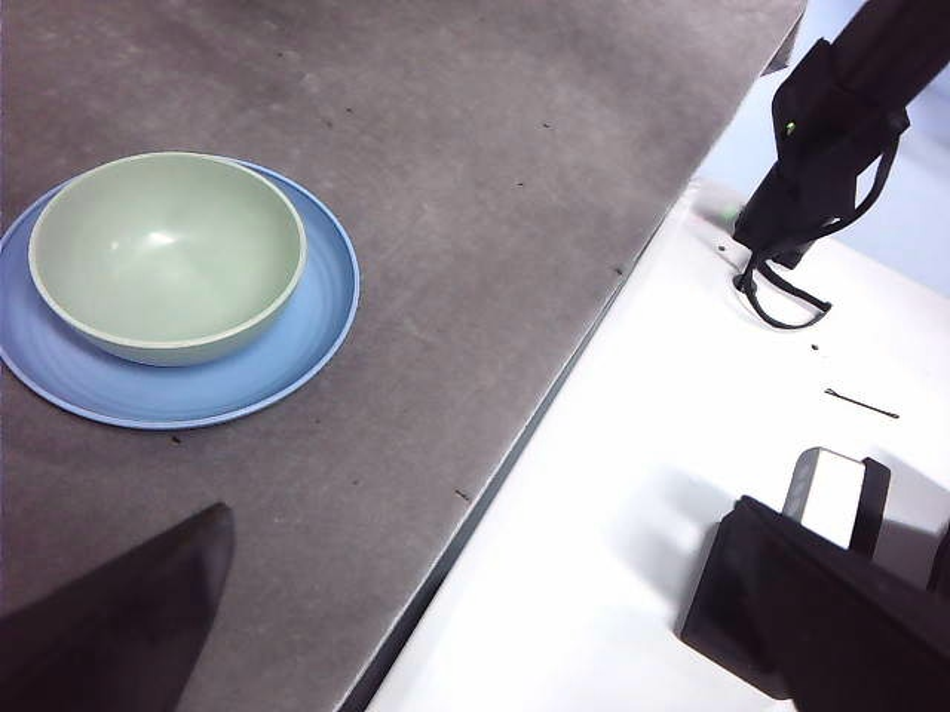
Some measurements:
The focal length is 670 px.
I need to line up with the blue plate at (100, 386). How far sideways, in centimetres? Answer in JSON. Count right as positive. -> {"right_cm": -21.2}
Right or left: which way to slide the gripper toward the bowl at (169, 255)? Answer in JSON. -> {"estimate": "left"}
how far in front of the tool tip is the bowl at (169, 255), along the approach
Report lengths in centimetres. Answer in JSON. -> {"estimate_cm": 32.0}
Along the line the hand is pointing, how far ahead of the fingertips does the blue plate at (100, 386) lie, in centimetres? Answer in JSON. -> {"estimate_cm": 23.7}
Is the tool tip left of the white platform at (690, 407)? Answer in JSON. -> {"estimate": true}
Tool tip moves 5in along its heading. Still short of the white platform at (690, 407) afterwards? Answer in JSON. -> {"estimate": true}
